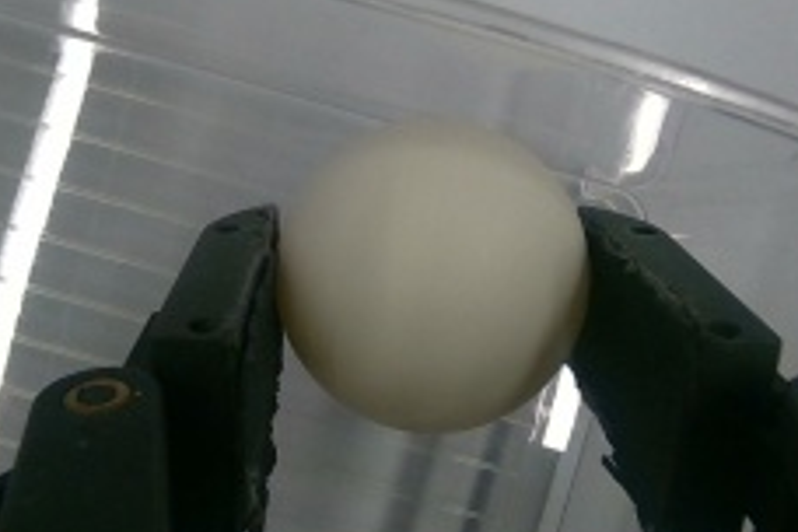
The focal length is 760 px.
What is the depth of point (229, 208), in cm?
15.4
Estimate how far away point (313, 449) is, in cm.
15.7
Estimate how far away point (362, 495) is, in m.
0.158
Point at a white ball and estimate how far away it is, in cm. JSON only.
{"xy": [428, 246], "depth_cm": 7.4}
